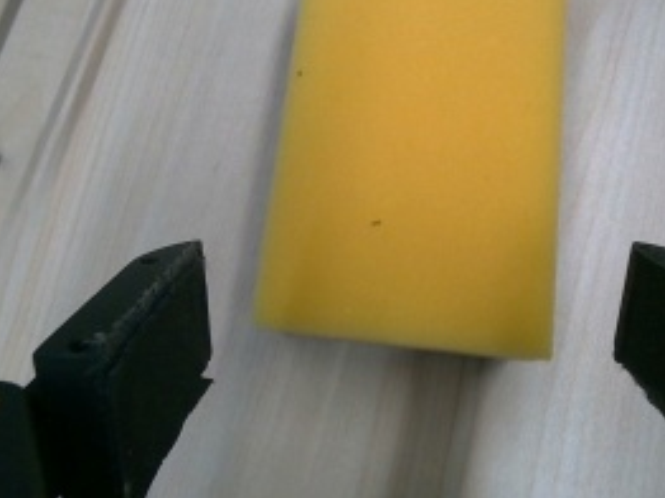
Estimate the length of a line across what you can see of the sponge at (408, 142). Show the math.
Actual size ≈ 6.8 cm
Edge pixels: (283, 135), (560, 151)
Size in the image = √((560 - 283)² + (151 - 135)²) = 277 px
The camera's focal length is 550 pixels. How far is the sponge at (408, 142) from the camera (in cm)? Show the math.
Depth = focal length · actual size / size in the image = 550 · 6.8 / 277 = 13.5 cm
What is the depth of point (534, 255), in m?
0.13
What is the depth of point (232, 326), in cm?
16.0
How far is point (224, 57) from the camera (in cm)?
17.9
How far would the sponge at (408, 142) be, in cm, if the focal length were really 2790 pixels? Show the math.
Depth = focal length · actual size / size in the image = 2790 · 6.8 / 277 = 68.5 cm
